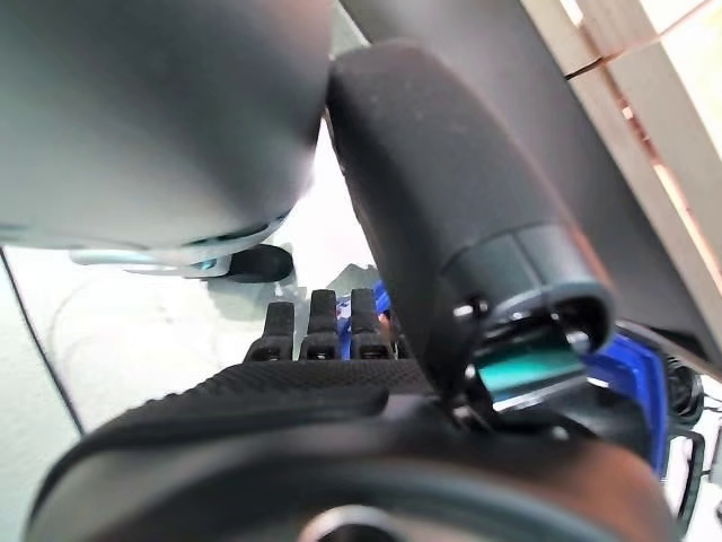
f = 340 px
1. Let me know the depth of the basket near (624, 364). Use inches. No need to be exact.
Measured from the camera, the basket near (624, 364) is 16 in away.
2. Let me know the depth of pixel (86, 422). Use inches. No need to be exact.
Measured from the camera, pixel (86, 422) is 22 in away.
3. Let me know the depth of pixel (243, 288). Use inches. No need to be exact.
Measured from the camera, pixel (243, 288) is 24 in away.
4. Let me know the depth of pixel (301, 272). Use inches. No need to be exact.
Measured from the camera, pixel (301, 272) is 25 in away.
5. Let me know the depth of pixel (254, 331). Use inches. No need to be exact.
Measured from the camera, pixel (254, 331) is 24 in away.
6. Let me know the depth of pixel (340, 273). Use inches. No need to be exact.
Measured from the camera, pixel (340, 273) is 25 in away.
